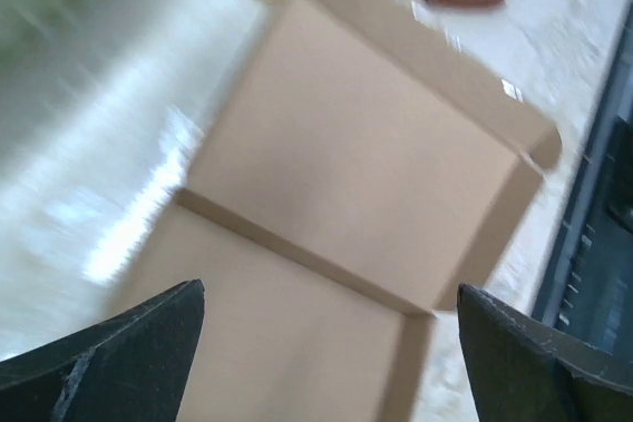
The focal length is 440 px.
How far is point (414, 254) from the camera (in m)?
0.301
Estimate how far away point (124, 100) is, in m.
0.267
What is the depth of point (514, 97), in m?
0.284
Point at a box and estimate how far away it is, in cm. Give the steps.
Location: (369, 153)
Opposite edges: (245, 71), (524, 209)
Apparent span = sqrt((524 - 245)**2 + (209 - 71)**2) = 311 px
Real span ~ 20.2 cm
Distance from the camera = focal length * real span / apparent span = 440 * 20.2 / 311 = 28.6 cm
